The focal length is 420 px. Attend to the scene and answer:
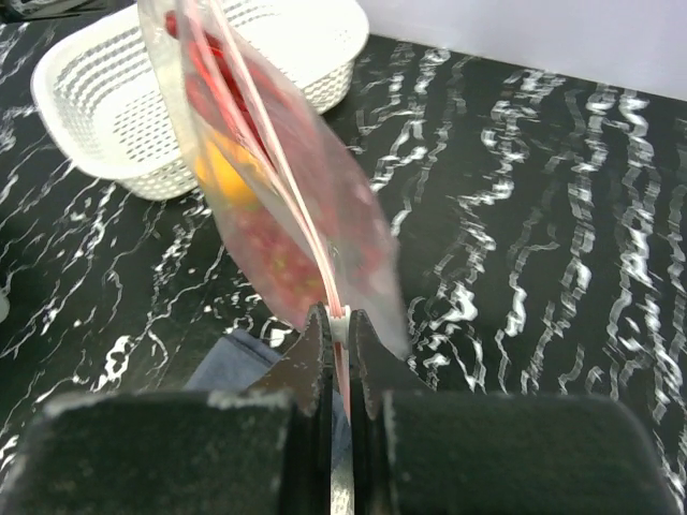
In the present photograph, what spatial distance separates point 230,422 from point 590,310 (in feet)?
1.510

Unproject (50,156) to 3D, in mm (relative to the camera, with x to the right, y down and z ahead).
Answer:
(-375, -134, 525)

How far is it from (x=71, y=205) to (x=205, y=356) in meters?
0.260

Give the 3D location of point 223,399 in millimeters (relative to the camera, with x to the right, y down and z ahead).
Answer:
(-10, 11, 34)

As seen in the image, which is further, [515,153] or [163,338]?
[515,153]

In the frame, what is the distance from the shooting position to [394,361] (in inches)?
3.76

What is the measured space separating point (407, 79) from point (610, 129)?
0.850ft

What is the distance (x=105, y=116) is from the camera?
0.529 m

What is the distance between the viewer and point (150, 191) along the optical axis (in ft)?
1.481

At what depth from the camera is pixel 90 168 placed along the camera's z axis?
1.325 ft

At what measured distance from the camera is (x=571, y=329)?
1.341 ft

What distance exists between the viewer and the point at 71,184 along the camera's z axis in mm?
506

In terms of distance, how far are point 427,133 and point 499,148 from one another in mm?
88

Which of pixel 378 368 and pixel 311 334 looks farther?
pixel 311 334

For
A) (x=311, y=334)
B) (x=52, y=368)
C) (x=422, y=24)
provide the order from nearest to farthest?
(x=311, y=334) → (x=52, y=368) → (x=422, y=24)

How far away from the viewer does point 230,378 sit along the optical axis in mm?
380

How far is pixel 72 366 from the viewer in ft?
1.354
